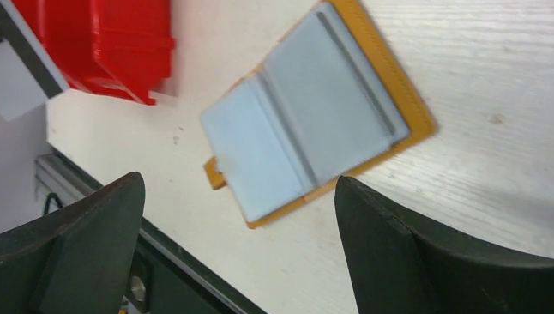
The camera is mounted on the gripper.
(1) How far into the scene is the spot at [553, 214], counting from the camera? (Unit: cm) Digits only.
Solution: 17.9
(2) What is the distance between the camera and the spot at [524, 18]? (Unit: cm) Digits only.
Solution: 17.3
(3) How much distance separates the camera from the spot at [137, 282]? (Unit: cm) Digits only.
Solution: 43.8
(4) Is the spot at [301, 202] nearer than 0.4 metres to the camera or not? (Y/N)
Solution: Y
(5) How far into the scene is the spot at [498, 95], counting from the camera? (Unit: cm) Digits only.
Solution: 18.4
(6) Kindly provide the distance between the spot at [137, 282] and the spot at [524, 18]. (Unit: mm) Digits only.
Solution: 439
